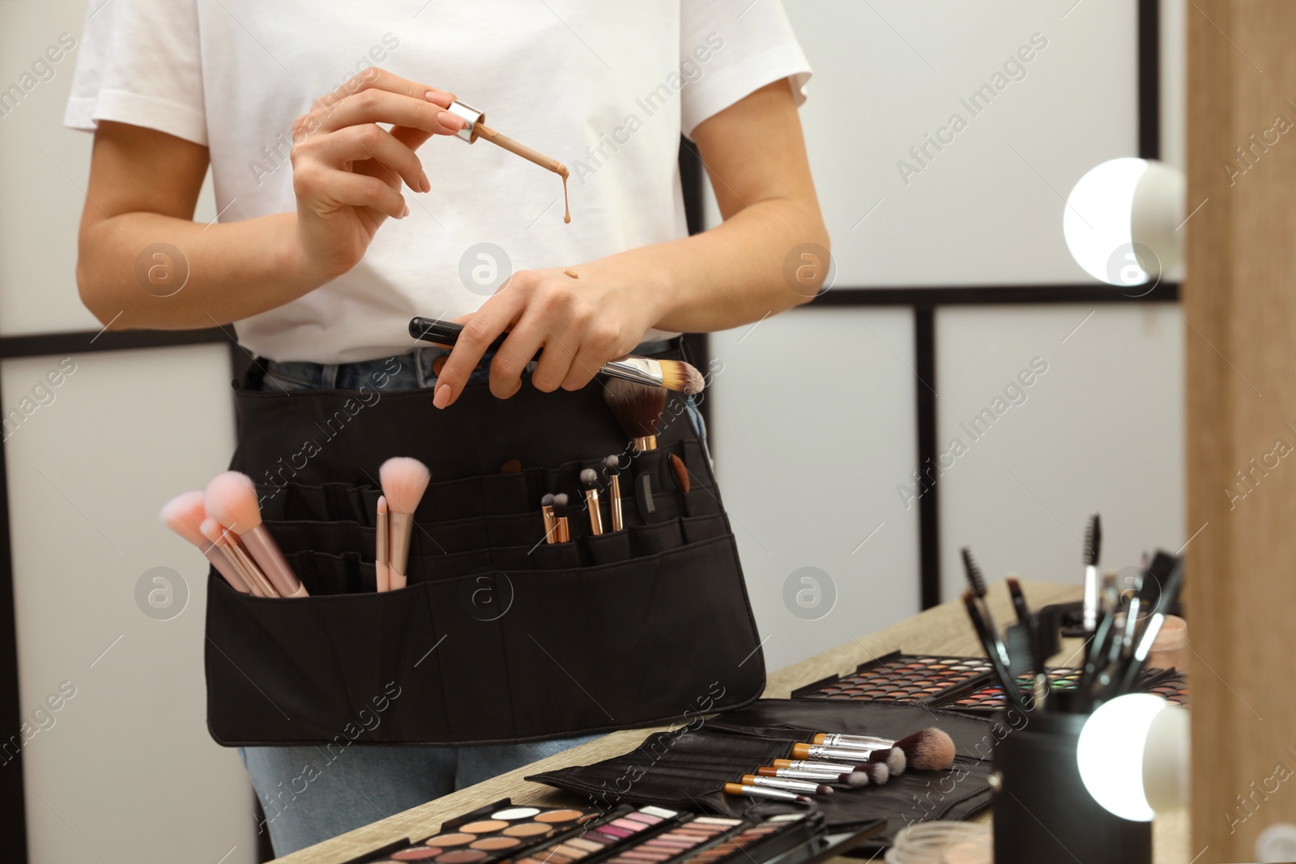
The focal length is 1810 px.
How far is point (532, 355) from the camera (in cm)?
104.0
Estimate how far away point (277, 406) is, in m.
1.161
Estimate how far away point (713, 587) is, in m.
1.182
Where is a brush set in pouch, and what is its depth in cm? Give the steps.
Location: (475, 570)
Edge pixels: (211, 580), (739, 565)
Span in pixels = sqrt((739 - 211)^2 + (580 - 565)^2) = 528 px
Actual span ≈ 33.6 cm
Depth = focal length * actual span / span in pixels = 1810 * 33.6 / 528 = 115.2 cm
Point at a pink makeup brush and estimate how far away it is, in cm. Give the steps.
Location: (402, 509)
Edge pixels: (395, 589), (405, 456)
Span in pixels = sqrt((405 - 395)^2 + (589 - 456)^2) = 133 px
Actual span ≈ 8.3 cm
Depth = focal length * actual span / span in pixels = 1810 * 8.3 / 133 = 113.0 cm
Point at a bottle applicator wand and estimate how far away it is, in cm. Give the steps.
Location: (507, 144)
Edge pixels: (450, 105), (570, 206)
Span in pixels = sqrt((570 - 450)^2 + (206 - 105)^2) = 157 px
Actual span ≈ 9.1 cm
Depth = focal length * actual span / span in pixels = 1810 * 9.1 / 157 = 104.9 cm
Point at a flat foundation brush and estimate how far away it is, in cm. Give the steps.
Location: (612, 367)
Edge pixels: (410, 325), (705, 382)
Span in pixels = sqrt((705 - 410)^2 + (382 - 325)^2) = 300 px
Actual span ≈ 18.6 cm
Depth = focal length * actual span / span in pixels = 1810 * 18.6 / 300 = 112.2 cm
